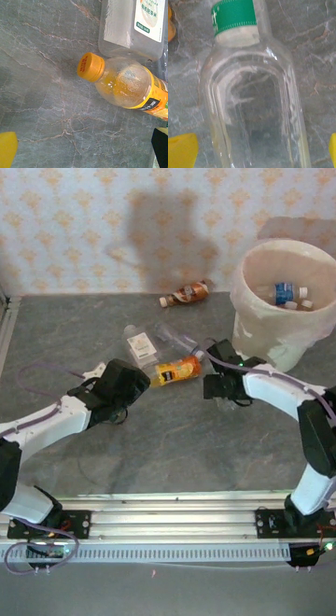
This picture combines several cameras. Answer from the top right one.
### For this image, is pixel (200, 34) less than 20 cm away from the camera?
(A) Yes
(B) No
(A) Yes

